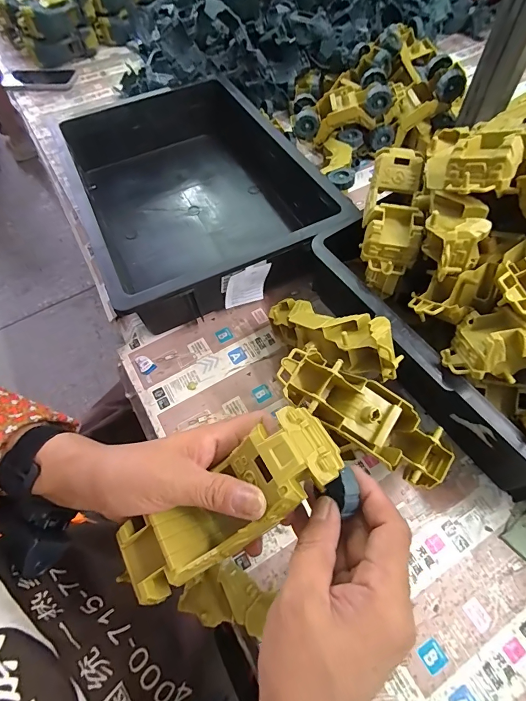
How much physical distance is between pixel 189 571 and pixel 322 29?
0.931 metres

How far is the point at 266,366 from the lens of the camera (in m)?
0.454

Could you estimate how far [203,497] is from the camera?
23.2cm

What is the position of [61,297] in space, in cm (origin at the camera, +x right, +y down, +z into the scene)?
(-80.7, -21.3, 147.4)

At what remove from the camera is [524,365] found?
0.317m

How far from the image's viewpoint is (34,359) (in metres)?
1.311

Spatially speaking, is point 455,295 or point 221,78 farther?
point 221,78

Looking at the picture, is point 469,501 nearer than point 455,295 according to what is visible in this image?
No

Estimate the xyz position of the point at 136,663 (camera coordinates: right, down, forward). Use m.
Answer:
(-0.100, 0.248, 0.291)

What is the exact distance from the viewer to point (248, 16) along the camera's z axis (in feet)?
2.426

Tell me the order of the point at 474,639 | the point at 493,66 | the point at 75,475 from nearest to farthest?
the point at 75,475, the point at 474,639, the point at 493,66

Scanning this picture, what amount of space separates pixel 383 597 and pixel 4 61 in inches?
55.45

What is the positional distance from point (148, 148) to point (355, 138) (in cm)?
38.4

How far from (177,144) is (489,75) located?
521 millimetres

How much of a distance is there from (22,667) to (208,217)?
556mm

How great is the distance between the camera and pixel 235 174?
643mm

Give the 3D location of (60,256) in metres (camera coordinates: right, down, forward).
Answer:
(-0.886, -0.411, 1.610)

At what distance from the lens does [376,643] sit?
177 mm

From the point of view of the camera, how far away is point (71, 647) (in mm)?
265

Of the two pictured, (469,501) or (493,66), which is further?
(493,66)

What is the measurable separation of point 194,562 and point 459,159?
375mm

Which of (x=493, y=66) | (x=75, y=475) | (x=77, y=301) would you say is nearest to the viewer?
(x=75, y=475)

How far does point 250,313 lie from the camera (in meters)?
0.496
